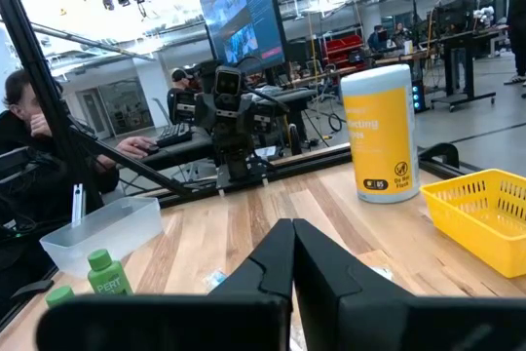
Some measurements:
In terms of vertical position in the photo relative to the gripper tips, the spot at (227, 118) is further up.
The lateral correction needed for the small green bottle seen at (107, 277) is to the left.
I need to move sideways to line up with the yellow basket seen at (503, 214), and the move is 30.5cm right.
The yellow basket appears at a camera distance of 41.0cm.
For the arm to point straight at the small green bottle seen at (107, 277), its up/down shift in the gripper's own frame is 18.2cm down.
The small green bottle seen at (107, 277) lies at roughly 36.6cm from the camera.
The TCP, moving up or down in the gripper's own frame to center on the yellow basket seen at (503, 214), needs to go 13.4cm down.
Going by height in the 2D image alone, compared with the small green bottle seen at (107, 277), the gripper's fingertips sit higher.
